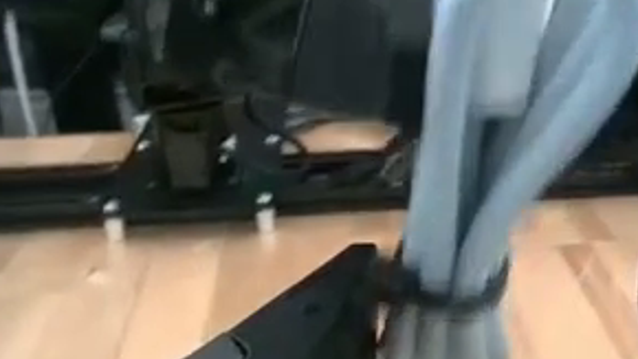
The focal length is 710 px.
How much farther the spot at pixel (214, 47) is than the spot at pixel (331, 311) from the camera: 0.048 m.
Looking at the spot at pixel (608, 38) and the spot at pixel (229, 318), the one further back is the spot at pixel (229, 318).
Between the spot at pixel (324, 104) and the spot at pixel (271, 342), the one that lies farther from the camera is the spot at pixel (324, 104).
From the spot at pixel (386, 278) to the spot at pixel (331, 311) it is 0.013 m.
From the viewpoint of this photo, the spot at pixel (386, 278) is 0.093 m away.
